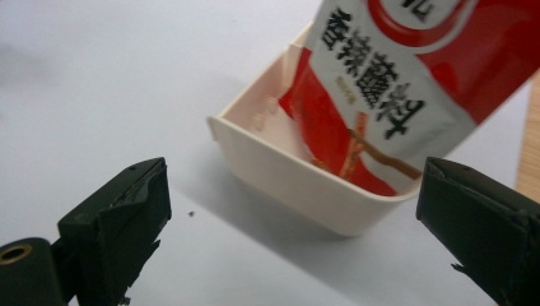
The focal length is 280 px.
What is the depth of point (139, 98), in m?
0.304
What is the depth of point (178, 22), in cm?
38.7
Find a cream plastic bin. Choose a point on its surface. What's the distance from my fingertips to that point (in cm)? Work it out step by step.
Where the fingertips would meet: at (291, 168), depth ≈ 11.2 cm
Cream plastic bin: at (255, 166), depth ≈ 19.2 cm
Ahead = object depth − fingertip depth = 19.2 − 11.2 = 8.0 cm
Right of the fingertips ≈ -1.9 cm
Down from the fingertips ≈ 0.3 cm
Distance = √(ahead² + right² + down²) = √(8.0² + (-1.9)² + 0.3²) = 8.2 cm
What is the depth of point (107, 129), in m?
0.281
